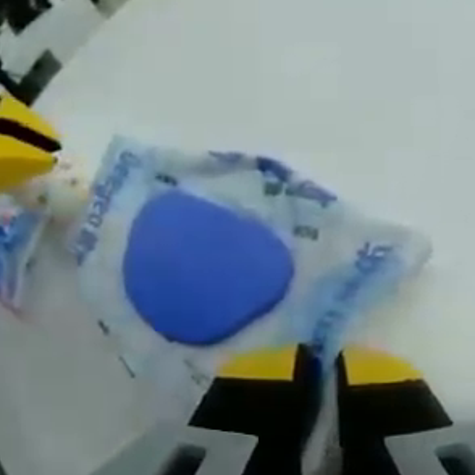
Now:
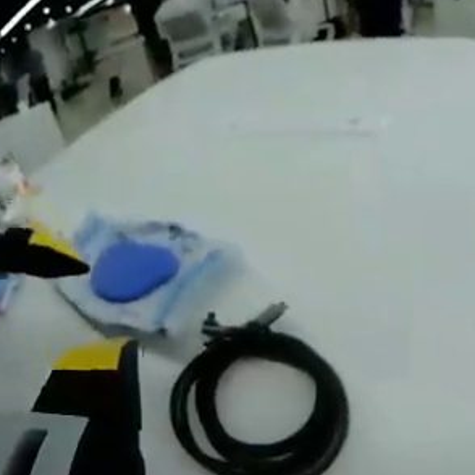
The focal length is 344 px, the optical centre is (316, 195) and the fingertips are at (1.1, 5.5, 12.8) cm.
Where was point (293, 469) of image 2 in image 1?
out of view
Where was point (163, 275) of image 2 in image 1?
[270, 292]
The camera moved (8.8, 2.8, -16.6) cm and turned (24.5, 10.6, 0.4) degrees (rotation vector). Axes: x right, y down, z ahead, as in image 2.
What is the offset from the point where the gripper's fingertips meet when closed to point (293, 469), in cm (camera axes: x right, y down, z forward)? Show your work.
In image 1: out of view, so can't triangulate
Depth: about 13.9 cm
Right of the camera: about -1.2 cm
Down from the camera: about 14.5 cm
Offset = (right, down, depth) - fingertips = (-1.2, 14.5, 13.9) - (1.1, 5.5, 12.8) = (-2.3, 9.0, 1.1) cm
Would the fingertips close on that exact spot? no
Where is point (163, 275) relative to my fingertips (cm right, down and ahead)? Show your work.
In image 1: (270, 292)
Lens distortion: significant, but it mostly cancels in the depth
With the camera's turn undone = (270, 292) rotated by (-24.5, -10.6, -0.4) degrees = (181, 499)
Parallax in y = 499 - 275 = 224 px
Pixels from centre = 499 - 195 = 304 px
Depth = (focal length * move down - pixels from centre * move ahead) / parallax = (344 * 2.8 - 304 * (-16.6)) / 224 = (963.2 - (-5046.4)) / 224 = 6009.6 / 224 = 26.8 cm
Right of the camera: about -13.1 cm
Down from the camera: about 6.8 cm
Offset = (right, down, depth) - fingertips = (-13.1, 6.8, 26.8) - (1.1, 5.5, 12.8) = (-14.2, 1.3, 14.0) cm
Would the fingertips close on that exact spot? no
